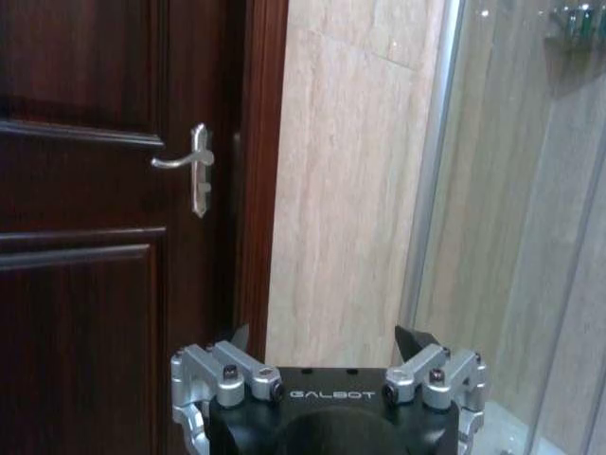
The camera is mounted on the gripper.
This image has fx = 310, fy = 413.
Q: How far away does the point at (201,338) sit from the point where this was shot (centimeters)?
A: 69.8 centimeters
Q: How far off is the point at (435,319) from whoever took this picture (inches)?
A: 34.4 inches
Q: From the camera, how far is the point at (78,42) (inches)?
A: 19.4 inches
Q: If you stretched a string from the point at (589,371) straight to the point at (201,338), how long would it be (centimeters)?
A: 81.4 centimeters
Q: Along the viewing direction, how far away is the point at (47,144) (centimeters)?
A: 49.4 centimeters
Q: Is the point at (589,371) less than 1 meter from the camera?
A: Yes
